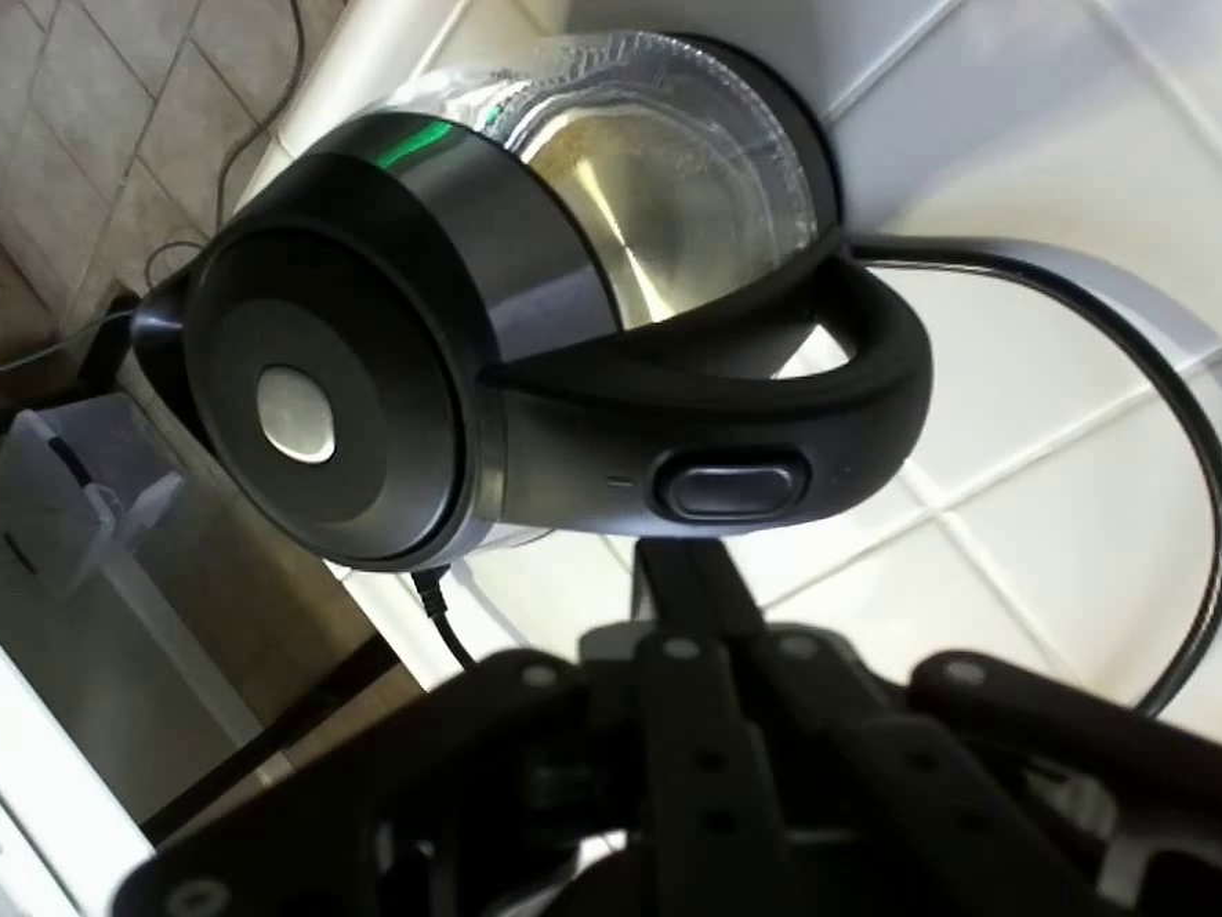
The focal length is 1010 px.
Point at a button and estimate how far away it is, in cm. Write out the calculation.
Position in the image: (710, 488)
Edge pixels: (659, 489), (804, 489)
Size in the image = 804 - 659 = 145 px
Real size ~ 3.5 cm
Distance = focal length * real size / size in the image = 1010 * 3.5 / 145 = 24.4 cm
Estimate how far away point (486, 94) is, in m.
0.29
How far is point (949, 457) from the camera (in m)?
0.42
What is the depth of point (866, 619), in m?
0.48
